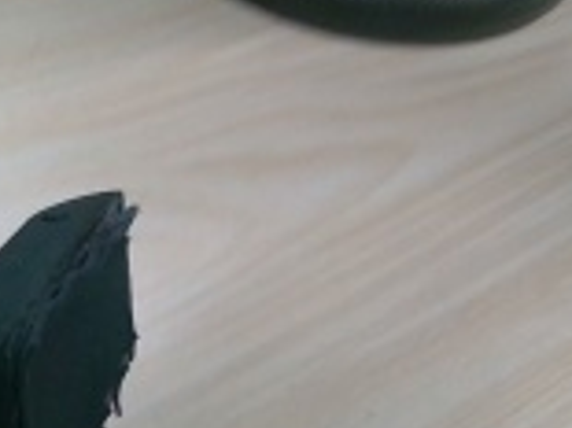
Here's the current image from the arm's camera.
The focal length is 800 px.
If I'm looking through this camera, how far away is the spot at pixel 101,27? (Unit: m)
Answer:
roughly 0.256 m
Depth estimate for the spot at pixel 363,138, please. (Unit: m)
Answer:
roughly 0.246 m
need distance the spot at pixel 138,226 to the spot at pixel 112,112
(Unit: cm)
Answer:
roughly 4.1 cm
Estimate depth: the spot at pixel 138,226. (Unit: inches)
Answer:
roughly 8.5 in
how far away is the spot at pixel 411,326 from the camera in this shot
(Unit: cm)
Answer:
roughly 21.2 cm
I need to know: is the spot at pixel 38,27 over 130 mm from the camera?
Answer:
yes
